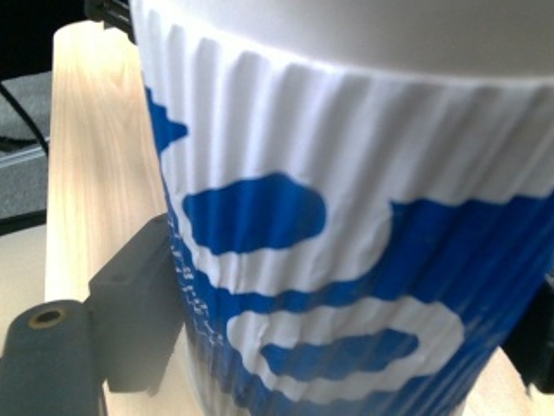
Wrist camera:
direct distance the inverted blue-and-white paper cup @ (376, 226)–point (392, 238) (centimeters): 0.3
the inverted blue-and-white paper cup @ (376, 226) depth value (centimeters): 4.5
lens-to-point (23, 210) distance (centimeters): 116.9
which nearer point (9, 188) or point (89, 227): point (89, 227)
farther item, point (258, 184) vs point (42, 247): point (42, 247)
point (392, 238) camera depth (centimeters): 4.5
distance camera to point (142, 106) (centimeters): 38.0
